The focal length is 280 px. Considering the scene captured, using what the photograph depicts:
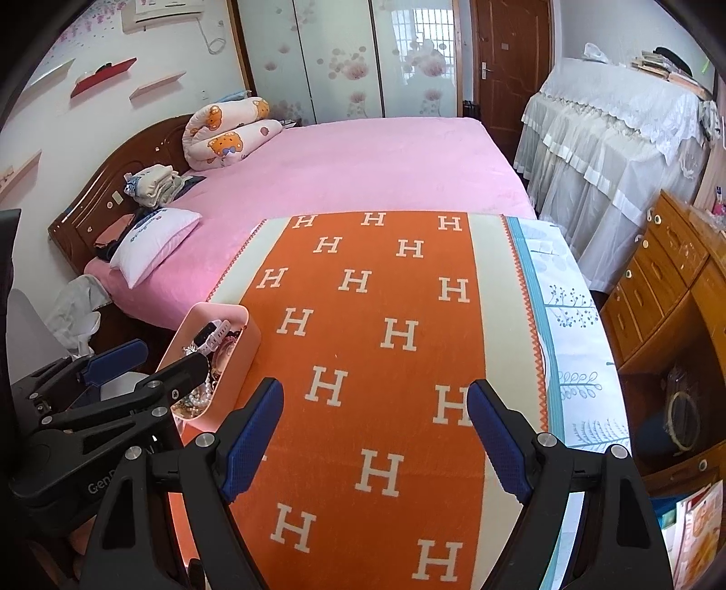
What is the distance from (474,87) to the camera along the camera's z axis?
2.149 metres

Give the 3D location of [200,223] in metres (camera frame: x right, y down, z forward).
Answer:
(-0.710, -0.363, 0.922)

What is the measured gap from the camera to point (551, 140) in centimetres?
119.3

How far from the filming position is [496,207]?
74.5 centimetres

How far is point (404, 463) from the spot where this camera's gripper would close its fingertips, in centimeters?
17.1

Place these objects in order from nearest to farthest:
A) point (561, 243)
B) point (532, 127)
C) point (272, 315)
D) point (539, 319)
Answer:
point (539, 319) → point (272, 315) → point (561, 243) → point (532, 127)

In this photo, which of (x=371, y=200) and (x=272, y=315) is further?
(x=371, y=200)

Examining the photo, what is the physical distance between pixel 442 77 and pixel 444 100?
241 mm

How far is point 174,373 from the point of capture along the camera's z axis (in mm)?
113

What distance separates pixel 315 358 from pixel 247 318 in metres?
0.114

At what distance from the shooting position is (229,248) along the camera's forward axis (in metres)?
0.765

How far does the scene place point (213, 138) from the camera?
4.364ft

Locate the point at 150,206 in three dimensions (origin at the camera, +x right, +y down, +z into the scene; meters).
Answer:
(-1.285, -0.609, 1.115)

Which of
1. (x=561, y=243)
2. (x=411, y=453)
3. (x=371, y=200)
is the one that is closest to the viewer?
(x=411, y=453)

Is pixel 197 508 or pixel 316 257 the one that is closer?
pixel 197 508

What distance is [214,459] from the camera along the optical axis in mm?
69

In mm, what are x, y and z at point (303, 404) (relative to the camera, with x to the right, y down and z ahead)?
(-84, 106, 304)

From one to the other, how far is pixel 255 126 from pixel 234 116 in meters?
0.197

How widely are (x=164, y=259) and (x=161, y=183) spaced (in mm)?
786

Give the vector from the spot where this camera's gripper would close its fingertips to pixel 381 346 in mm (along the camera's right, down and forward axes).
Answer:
(7, 5, 215)

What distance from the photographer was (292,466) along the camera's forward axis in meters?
0.257

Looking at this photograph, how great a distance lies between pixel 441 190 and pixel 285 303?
2.192 ft

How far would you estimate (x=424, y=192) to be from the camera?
2.714ft

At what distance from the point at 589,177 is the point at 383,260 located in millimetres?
1208

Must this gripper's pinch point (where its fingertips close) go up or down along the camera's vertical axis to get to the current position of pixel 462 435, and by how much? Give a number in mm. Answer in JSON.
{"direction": "down", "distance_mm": 92}

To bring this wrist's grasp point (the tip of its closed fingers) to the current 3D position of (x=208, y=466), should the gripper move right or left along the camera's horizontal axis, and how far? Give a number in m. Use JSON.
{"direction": "left", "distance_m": 0.052}
